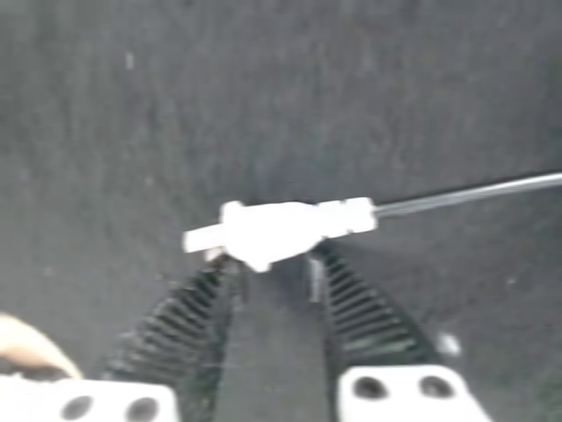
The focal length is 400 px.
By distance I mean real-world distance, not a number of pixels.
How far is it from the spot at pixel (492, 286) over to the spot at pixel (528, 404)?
0.059 m

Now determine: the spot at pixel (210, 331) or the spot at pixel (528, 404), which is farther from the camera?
The spot at pixel (528, 404)

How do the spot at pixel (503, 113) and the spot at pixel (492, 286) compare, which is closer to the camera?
The spot at pixel (503, 113)

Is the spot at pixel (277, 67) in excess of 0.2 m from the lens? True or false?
False

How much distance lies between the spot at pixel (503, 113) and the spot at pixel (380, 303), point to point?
0.054 m

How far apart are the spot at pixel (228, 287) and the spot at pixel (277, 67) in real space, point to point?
0.061 m

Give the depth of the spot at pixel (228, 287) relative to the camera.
0.113 m

